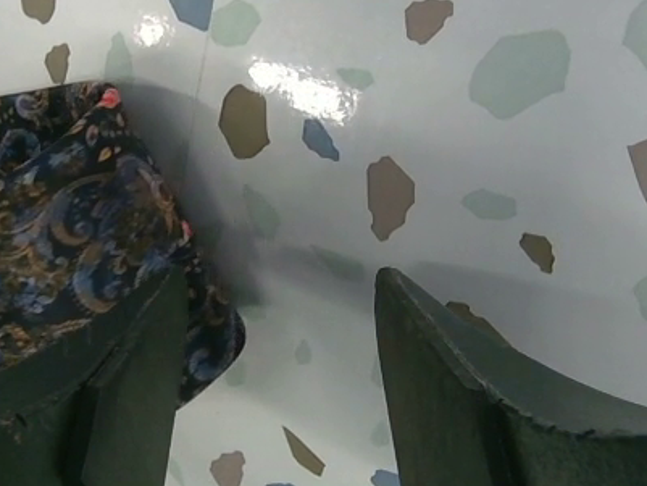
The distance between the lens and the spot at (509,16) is 12.6 cm.
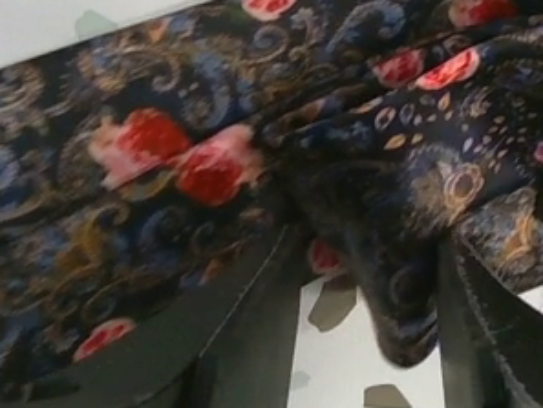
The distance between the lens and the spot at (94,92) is 14.0 cm.
